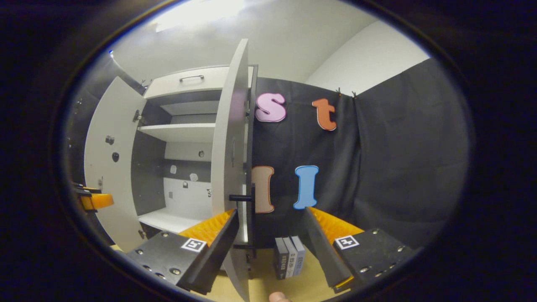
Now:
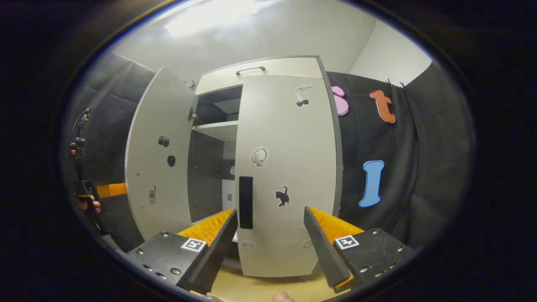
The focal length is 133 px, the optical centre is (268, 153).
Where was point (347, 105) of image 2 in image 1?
[284, 112]
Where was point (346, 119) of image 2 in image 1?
[281, 125]
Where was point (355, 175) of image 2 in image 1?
[287, 179]
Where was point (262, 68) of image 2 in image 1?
[201, 76]
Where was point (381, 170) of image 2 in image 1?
[315, 175]
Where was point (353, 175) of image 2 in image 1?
[285, 179]
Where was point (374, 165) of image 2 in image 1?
[307, 170]
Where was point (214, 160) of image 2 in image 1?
[155, 158]
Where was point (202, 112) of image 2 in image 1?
[148, 114]
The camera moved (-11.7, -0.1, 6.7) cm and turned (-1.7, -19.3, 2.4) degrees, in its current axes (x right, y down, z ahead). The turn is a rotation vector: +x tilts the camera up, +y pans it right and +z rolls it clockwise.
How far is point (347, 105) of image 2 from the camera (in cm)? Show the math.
Match in image 1: (284, 112)
Lens distortion: too large to triangulate
Estimated depth ~ 65.1 cm
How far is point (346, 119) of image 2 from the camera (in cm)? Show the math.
Match in image 1: (281, 125)
Lens distortion: too large to triangulate
Estimated depth ~ 65.1 cm
